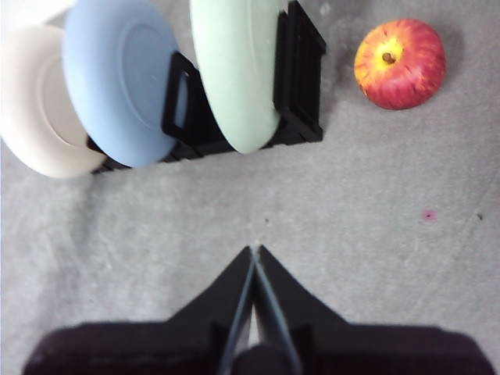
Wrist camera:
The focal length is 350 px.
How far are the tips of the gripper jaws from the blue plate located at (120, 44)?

About 29.5cm.

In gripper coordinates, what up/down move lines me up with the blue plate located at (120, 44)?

Up: 7.6cm.

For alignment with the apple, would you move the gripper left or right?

Right.

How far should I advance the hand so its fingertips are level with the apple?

About 18.5cm.

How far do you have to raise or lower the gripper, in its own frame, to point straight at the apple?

Up: 6.2cm.

